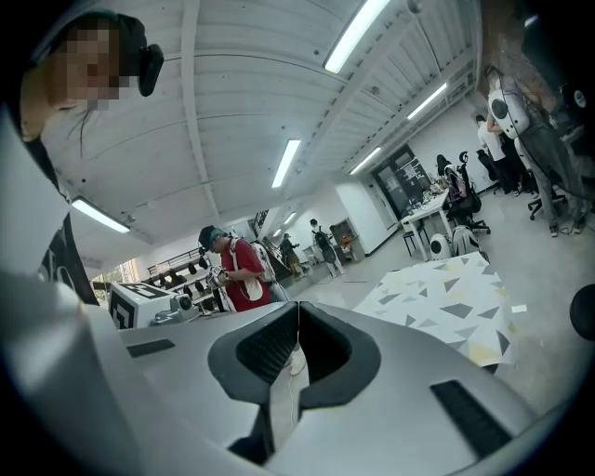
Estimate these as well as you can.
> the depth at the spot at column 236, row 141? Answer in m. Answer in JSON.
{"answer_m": 1.830}
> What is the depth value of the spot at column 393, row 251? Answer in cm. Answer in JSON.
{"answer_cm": 315.7}
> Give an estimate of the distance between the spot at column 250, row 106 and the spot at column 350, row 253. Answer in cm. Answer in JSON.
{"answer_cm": 410.2}
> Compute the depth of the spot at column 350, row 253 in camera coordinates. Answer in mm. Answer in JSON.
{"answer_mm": 4047}
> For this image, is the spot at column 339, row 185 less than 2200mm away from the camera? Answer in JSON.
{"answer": false}
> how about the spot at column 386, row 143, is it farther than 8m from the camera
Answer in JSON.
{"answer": false}
